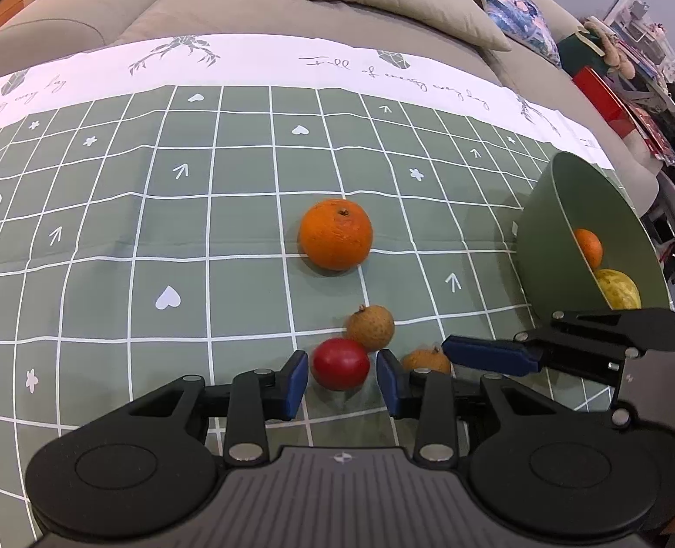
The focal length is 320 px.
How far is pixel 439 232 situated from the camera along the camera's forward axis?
0.243 m

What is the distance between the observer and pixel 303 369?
0.433ft

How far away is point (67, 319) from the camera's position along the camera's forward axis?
14.1 cm

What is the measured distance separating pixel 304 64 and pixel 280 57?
31mm

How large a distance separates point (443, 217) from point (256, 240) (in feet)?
0.488

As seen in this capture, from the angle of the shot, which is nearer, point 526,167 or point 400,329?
point 400,329

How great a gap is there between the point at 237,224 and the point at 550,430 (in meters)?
0.197

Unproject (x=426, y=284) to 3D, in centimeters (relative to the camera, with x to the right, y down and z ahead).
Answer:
(6.1, 0.7, 21.8)

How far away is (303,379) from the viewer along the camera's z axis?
0.420ft

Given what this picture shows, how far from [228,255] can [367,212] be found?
0.339ft

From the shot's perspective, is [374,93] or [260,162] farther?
[374,93]

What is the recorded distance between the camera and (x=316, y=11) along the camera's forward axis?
0.411 meters

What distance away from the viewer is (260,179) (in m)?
0.223

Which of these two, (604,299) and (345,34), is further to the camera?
(345,34)

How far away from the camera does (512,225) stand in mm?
276

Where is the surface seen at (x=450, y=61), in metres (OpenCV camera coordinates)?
(0.192, -0.367, 0.446)

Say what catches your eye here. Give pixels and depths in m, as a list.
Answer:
- small red fruit (341, 363): 0.153 m
- loose orange (335, 240): 0.181 m
- green checked tablecloth (167, 234): 0.186 m
- green bowl (545, 234): 0.194 m

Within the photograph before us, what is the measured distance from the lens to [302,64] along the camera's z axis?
0.318 m
